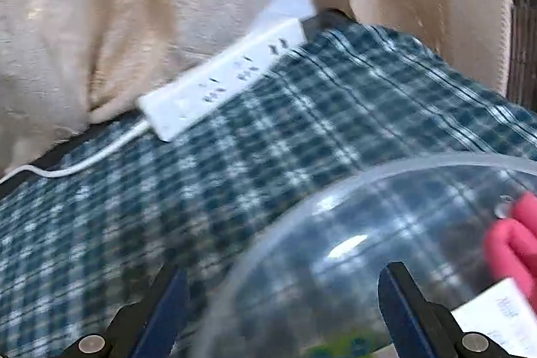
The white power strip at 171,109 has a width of 45 millimeters.
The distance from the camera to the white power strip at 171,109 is 332 millimeters.
